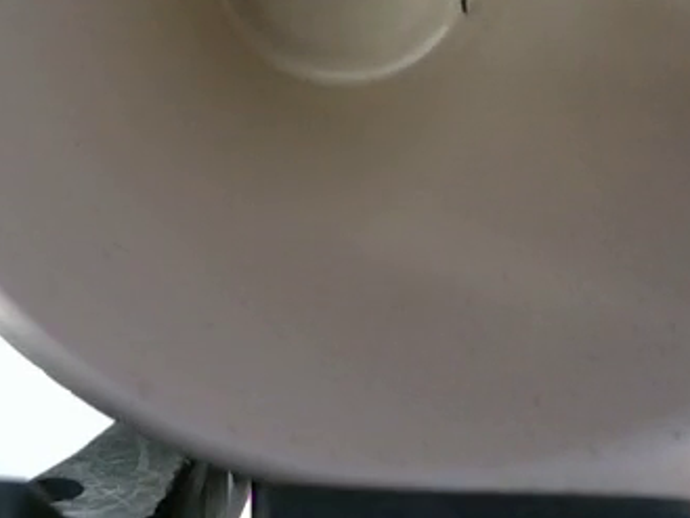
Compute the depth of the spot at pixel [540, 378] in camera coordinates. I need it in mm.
~74 millimetres
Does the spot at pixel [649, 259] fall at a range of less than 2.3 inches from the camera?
No
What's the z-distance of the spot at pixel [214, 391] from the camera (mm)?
~66 millimetres
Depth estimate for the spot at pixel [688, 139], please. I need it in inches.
~3.7 inches
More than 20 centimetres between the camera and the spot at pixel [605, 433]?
No
